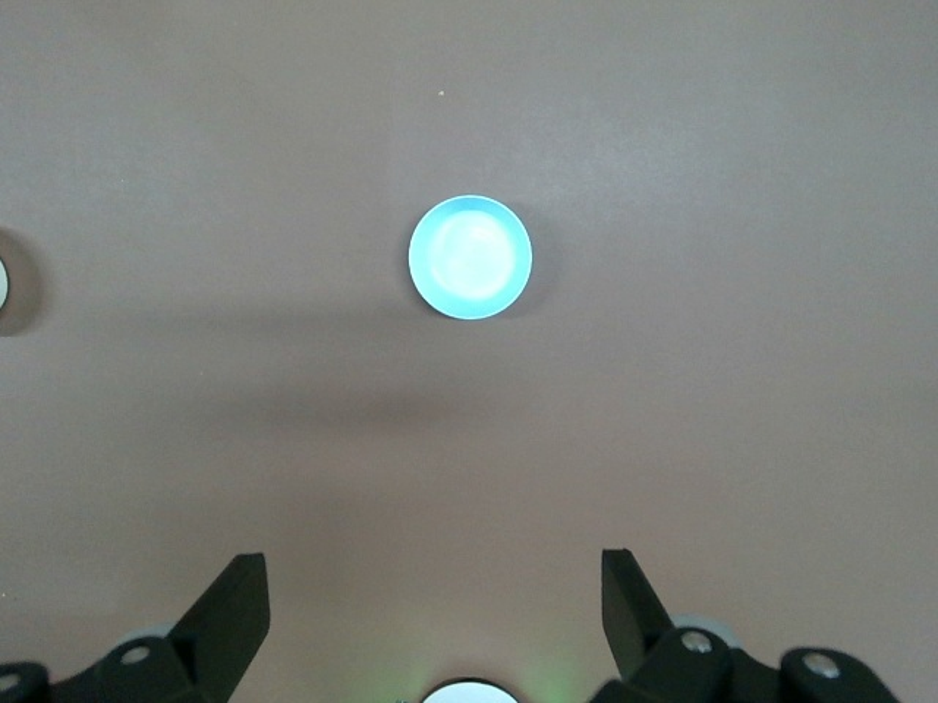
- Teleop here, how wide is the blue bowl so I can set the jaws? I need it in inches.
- 4.9 inches
